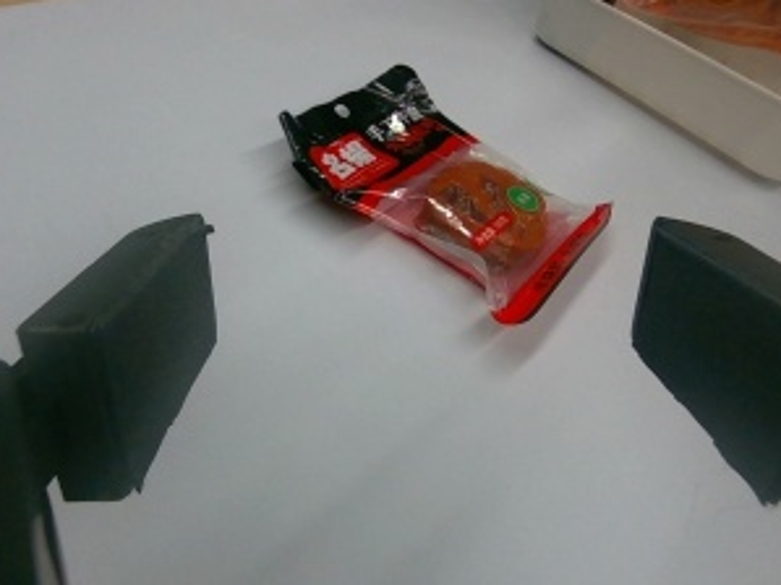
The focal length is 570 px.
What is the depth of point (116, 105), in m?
0.29
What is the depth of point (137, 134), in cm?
28.0
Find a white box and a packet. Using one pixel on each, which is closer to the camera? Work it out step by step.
White box: pixel (766, 108), depth ≈ 33.6 cm
Packet: pixel (385, 155), depth ≈ 29.2 cm
Depths: 29.2 < 33.6
Closer: packet
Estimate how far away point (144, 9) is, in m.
0.36
